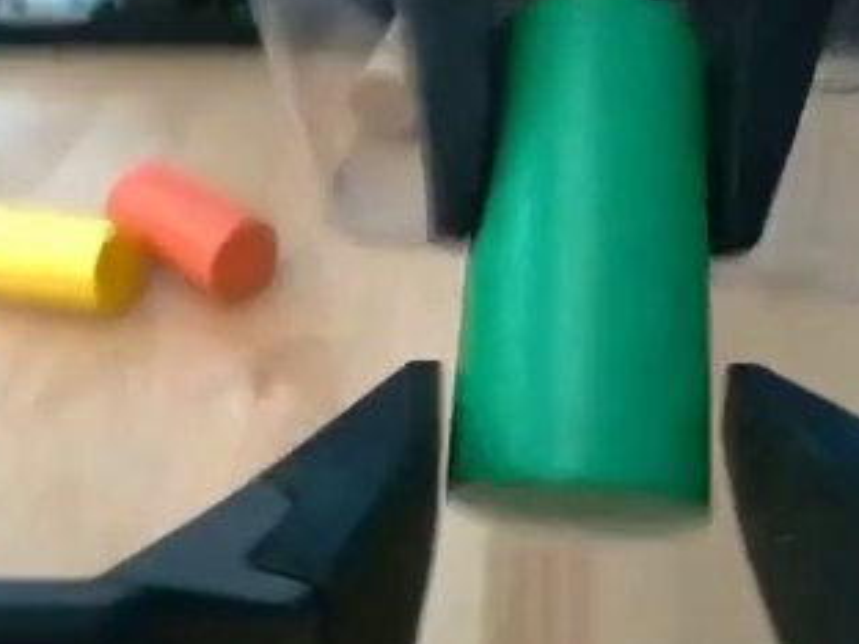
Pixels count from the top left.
Compared with the right side of the image, does the left side show more or less of the orange cylinder at (172, 213)?
=> more
If the arm must approach the yellow cylinder at (48, 257) from the side without crossing over the green cylinder at (582, 364) in the image, should it come from the left or right?
=> left
If the yellow cylinder at (48, 257) and the green cylinder at (582, 364) were slid sideways until both sat on one line of sight from the camera, which would block the view of the other, the green cylinder at (582, 364) or the yellow cylinder at (48, 257)?
=> the green cylinder
Turn this photo 90° to the right: does the green cylinder at (582, 364) end up below or above the orange cylinder at (172, 213)?
=> below
If this photo were flipped upside down, would the green cylinder at (582, 364) appear above the orange cylinder at (172, 213)?
=> yes
